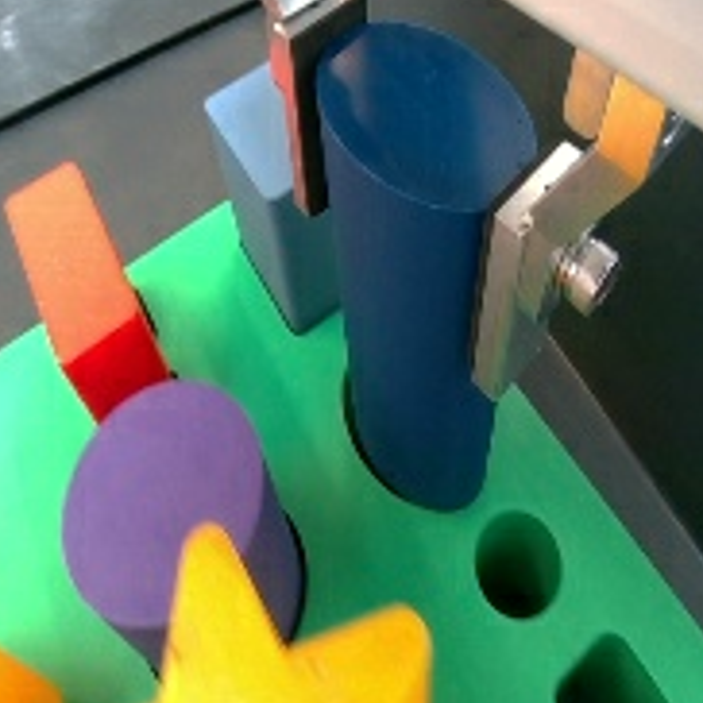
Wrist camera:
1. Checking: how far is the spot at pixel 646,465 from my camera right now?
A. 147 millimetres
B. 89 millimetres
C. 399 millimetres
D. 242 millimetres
D
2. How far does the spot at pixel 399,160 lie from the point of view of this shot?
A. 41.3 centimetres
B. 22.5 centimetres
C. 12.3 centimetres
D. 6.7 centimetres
C
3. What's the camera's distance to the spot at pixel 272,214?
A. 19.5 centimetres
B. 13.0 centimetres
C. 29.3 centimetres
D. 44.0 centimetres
A
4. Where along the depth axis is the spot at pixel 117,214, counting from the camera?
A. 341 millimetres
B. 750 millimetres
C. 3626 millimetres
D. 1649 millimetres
A
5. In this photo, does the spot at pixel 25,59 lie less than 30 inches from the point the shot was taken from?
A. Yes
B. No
A
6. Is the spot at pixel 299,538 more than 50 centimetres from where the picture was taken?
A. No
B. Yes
A
